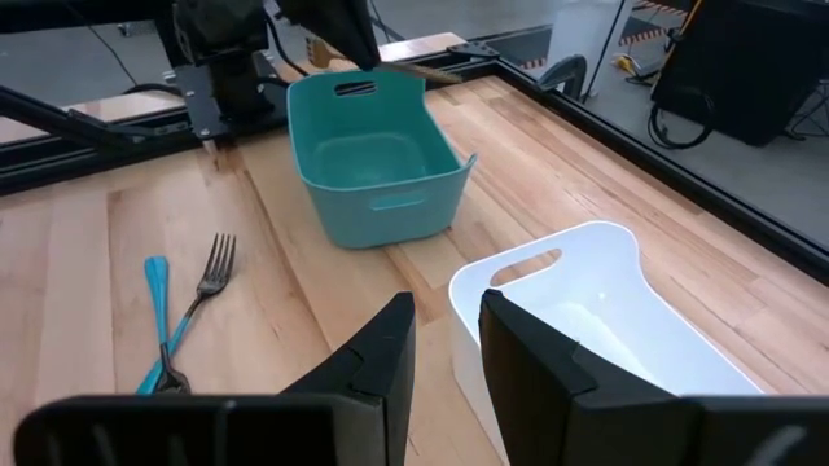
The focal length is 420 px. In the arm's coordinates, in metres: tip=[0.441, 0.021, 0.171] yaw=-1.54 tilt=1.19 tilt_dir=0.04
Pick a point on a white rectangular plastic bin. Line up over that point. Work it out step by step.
White rectangular plastic bin: at (591, 295)
Going straight down, the gripper lands: below the picture
Offset right in the picture ≈ 0.124 m
Offset up in the picture ≈ 0.137 m
Picture right, in the arm's axes = (cos(yaw), sin(yaw)) = (cos(-1.54), sin(-1.54)) = (0.031, -1.000)
Picture up, in the arm's axes = (-sin(yaw), cos(yaw)) = (1.000, 0.031)
Move = offset right × picture right + offset up × picture up = 0.124 × (0.031, -1.000) + 0.137 × (1.000, 0.031) = (0.141, -0.120) m
Goal = tip + move = (0.441, 0.021) + (0.141, -0.120) = (0.582, -0.099) m
Distance to move = √(0.141² + (-0.120)²) = 0.185 m
Lined up already (within 0.02 m)? 0.185 ≥ 0.02, so no
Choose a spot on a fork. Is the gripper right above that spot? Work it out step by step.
Fork: at (216, 273)
Going straight down, the gripper lands: below the picture
Offset right in the picture ≈ -0.175 m
Offset up in the picture ≈ 0.167 m
Picture right, in the arm's axes = (cos(yaw), sin(yaw)) = (cos(-1.54), sin(-1.54)) = (0.031, -1.000)
Picture up, in the arm's axes = (-sin(yaw), cos(yaw)) = (1.000, 0.031)
Move = offset right × picture right + offset up × picture up = -0.175 × (0.031, -1.000) + 0.167 × (1.000, 0.031) = (0.162, 0.180) m
Goal = tip + move = (0.441, 0.021) + (0.162, 0.180) = (0.603, 0.201) m
Distance to move = √(0.162² + 0.180²) = 0.242 m
Lined up (within 0.02 m)? 0.242 ≥ 0.02, so no
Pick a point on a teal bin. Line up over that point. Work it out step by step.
Teal bin: at (384, 174)
Going straight down, the gripper lands: below the picture
Offset right in the picture ≈ -0.042 m
Offset up in the picture ≈ 0.310 m
Picture right, in the arm's axes = (cos(yaw), sin(yaw)) = (cos(-1.54), sin(-1.54)) = (0.031, -1.000)
Picture up, in the arm's axes = (-sin(yaw), cos(yaw)) = (1.000, 0.031)
Move = offset right × picture right + offset up × picture up = -0.042 × (0.031, -1.000) + 0.310 × (1.000, 0.031) = (0.309, 0.052) m
Goal = tip + move = (0.441, 0.021) + (0.309, 0.052) = (0.750, 0.073) m
Distance to move = √(0.309² + 0.052²) = 0.313 m
Lined up already (within 0.02 m)? 0.313 ≥ 0.02, so no
